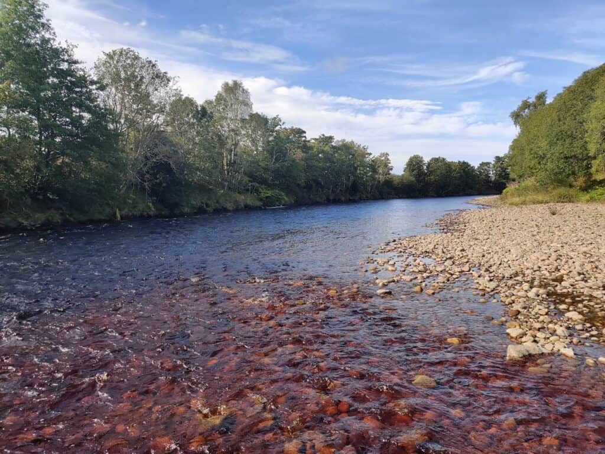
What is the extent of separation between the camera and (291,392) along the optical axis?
16.5 ft

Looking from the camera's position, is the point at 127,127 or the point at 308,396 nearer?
the point at 308,396

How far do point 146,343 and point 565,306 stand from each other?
977cm

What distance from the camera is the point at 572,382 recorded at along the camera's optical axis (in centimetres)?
500

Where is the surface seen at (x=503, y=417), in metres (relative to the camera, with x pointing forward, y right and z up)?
(4.30, 2.71, -2.57)

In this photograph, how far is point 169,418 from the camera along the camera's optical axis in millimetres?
4422

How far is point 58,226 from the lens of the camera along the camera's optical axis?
25.5 metres

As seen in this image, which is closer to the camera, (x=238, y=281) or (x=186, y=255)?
(x=238, y=281)

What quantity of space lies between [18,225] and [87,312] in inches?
855

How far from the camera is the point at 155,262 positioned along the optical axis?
14391 millimetres

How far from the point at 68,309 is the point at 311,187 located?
7267cm

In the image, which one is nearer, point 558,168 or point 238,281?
point 238,281

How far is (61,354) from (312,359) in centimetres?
489

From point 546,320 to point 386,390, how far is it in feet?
15.1

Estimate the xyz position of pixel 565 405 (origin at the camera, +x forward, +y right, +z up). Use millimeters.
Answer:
(4484, 3703, -2520)

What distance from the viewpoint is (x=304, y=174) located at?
2995 inches

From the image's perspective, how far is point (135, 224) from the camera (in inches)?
1144

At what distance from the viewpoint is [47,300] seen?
940 centimetres

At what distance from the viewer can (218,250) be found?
1752 centimetres

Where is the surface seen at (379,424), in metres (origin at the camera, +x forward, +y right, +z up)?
(4.28, 1.03, -2.65)

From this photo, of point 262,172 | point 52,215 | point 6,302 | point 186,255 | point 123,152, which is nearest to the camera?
point 6,302

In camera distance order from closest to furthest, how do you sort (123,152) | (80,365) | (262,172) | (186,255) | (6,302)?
(80,365) < (6,302) < (186,255) < (123,152) < (262,172)

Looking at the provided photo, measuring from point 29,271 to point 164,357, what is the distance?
1035cm
